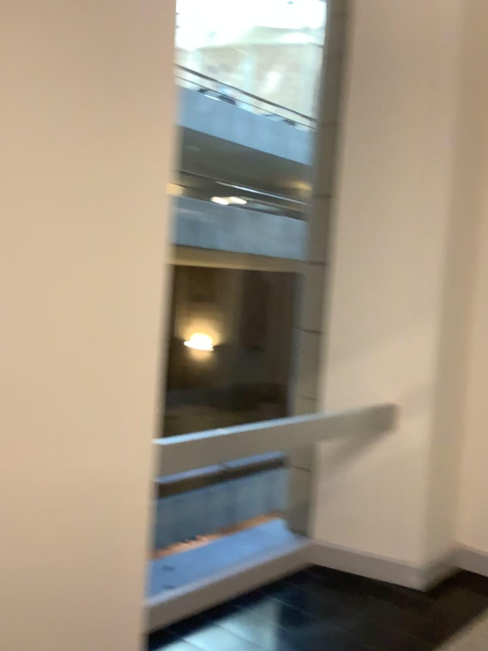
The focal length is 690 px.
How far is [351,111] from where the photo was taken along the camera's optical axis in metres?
3.83

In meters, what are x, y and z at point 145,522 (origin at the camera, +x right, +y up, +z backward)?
(-0.31, -0.62, -2.21)

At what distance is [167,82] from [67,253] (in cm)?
64

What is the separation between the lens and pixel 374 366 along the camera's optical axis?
12.5 feet

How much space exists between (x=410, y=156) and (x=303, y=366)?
1.33 meters

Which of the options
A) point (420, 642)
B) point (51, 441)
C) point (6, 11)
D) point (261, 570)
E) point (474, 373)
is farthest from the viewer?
point (474, 373)

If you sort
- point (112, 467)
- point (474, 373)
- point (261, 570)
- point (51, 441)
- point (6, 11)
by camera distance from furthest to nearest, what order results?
point (474, 373) > point (261, 570) > point (112, 467) > point (51, 441) > point (6, 11)

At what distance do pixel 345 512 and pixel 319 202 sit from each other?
1770 mm

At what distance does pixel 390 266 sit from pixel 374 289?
152 mm

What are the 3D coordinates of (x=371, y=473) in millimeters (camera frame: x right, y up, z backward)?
(707, -821, -3834)

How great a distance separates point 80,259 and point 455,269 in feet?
8.34

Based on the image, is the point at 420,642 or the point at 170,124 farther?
the point at 420,642

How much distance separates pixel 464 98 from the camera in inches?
145

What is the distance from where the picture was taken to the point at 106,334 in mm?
2044

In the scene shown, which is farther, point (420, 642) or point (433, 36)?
point (433, 36)

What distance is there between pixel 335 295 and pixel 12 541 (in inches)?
95.6

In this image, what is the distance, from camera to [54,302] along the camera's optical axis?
1910 mm

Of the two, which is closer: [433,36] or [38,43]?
[38,43]

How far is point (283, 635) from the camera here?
308cm

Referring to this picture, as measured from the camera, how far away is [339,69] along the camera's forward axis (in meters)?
3.84

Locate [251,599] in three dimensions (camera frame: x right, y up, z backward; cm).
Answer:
(4, -133, -339)

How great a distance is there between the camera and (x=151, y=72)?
2085mm

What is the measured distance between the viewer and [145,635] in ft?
9.49
